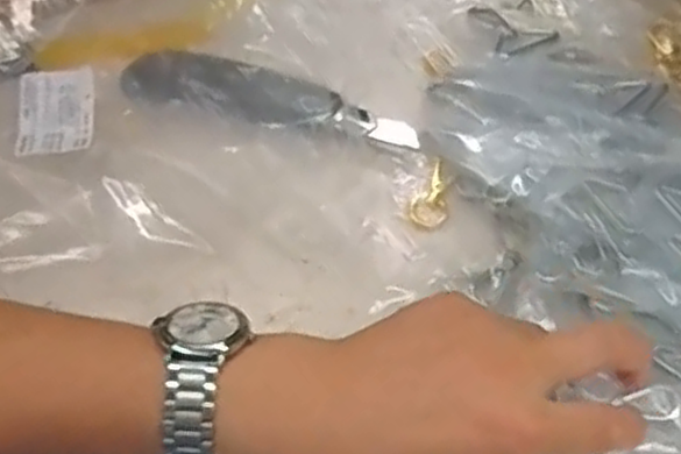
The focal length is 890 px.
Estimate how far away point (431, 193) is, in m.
0.524
